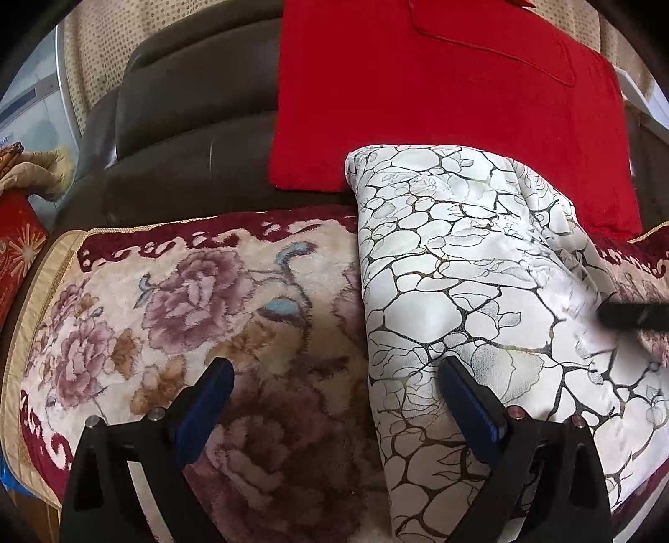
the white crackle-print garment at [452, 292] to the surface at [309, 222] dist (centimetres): 21.2
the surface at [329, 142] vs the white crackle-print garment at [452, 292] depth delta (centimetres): 19.2
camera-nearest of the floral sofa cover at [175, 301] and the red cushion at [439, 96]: floral sofa cover
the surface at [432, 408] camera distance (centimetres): 10.0
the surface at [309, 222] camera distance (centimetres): 30.1
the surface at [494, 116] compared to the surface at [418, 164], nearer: surface at [418, 164]
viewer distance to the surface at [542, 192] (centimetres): 15.6
